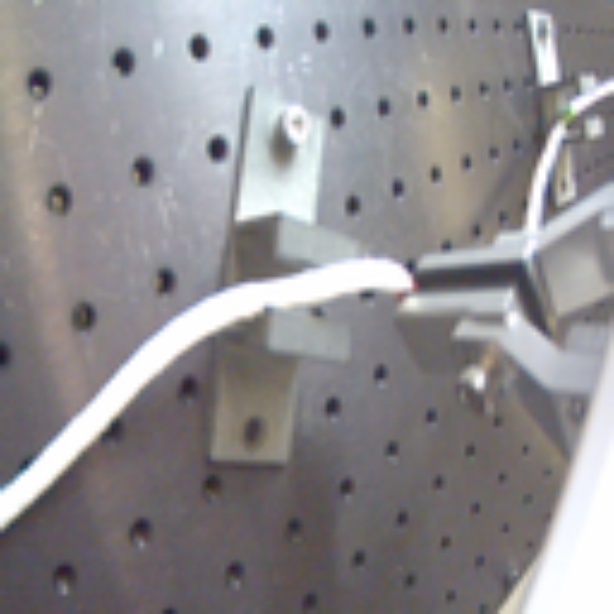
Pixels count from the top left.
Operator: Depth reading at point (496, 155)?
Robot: 24.1 cm
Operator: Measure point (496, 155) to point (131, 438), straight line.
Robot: 20.0 cm
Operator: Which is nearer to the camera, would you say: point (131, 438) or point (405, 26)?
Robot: Point (131, 438)
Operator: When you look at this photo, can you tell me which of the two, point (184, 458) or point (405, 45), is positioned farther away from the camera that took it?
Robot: Point (405, 45)
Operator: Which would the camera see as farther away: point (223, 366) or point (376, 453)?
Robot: Point (376, 453)
